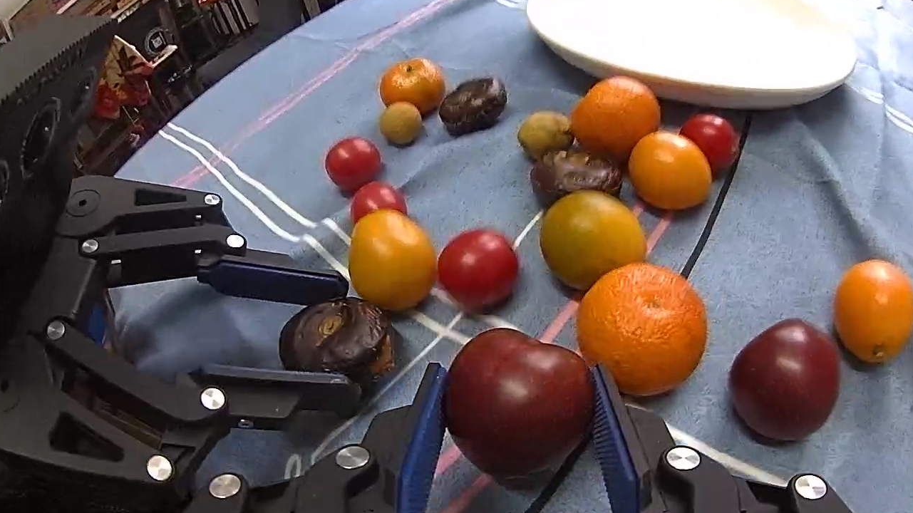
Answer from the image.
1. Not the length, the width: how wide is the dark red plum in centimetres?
The real width of the dark red plum is roughly 3.9 cm.
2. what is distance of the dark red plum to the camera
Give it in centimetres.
The range from the camera to the dark red plum is 10.2 cm.
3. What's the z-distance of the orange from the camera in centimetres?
The orange sits 12.6 cm from the camera.
